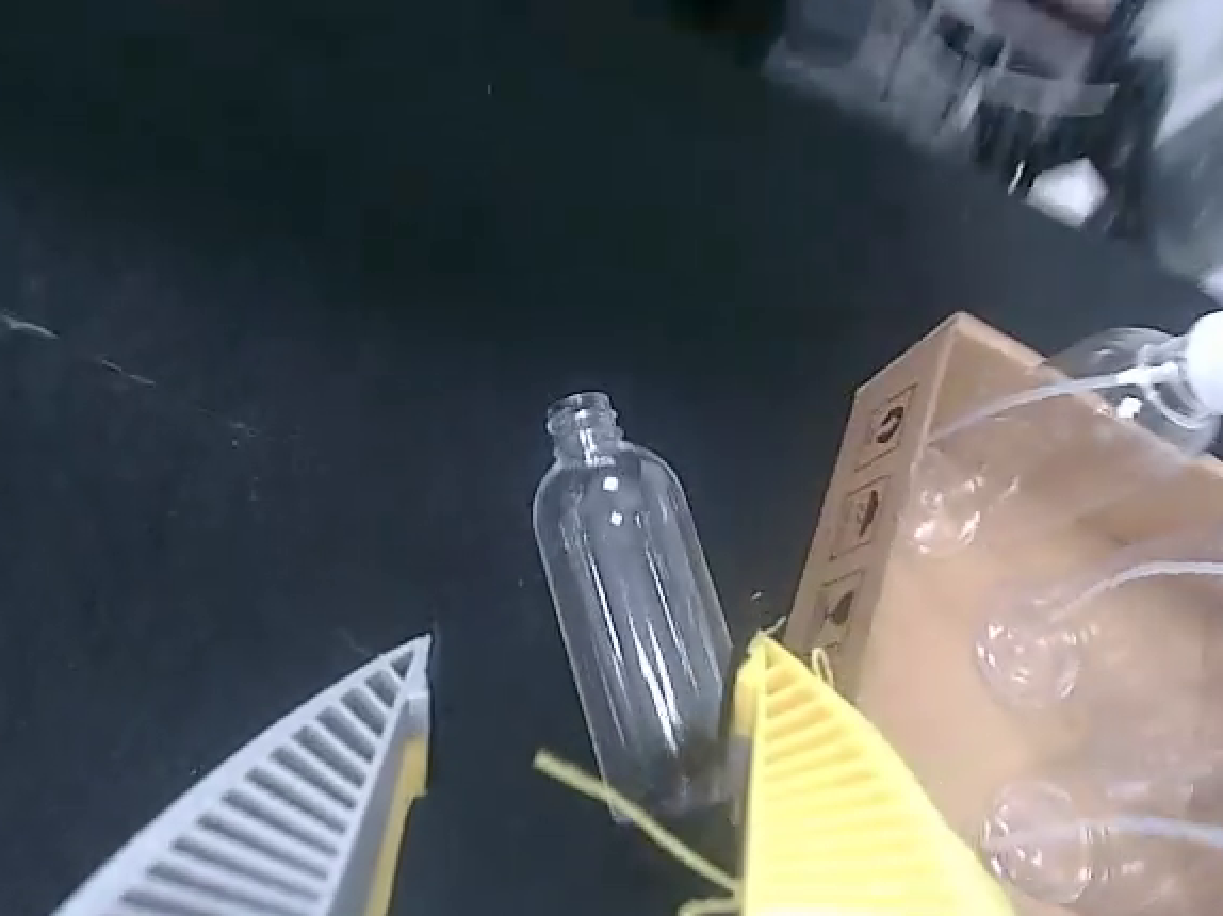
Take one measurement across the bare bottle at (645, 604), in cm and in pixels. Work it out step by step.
Real size ≈ 4.0 cm
Edge pixels: (561, 628), (713, 586)
Size in the image = √((713 − 561)² + (628 − 586)²) = 158 px
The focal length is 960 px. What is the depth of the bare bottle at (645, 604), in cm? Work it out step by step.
Depth = focal length × real size ÷ size in the image = 960 × 4.0 ÷ 158 = 24.3 cm
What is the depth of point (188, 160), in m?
0.281
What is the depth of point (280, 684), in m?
0.246
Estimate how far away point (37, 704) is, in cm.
23.1
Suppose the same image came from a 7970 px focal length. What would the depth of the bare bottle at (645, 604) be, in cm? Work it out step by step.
Depth = focal length × real size ÷ size in the image = 7970 × 4.0 ÷ 158 = 201.8 cm
